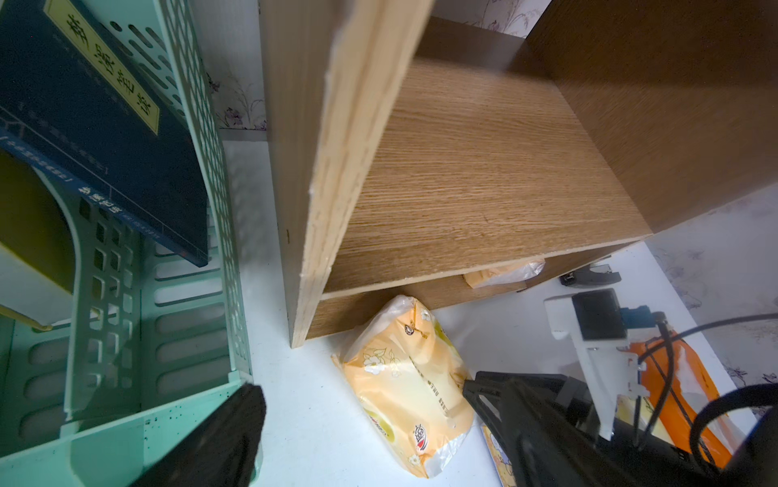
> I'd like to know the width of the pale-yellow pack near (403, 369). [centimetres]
10 centimetres
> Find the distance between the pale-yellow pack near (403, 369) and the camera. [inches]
9 inches
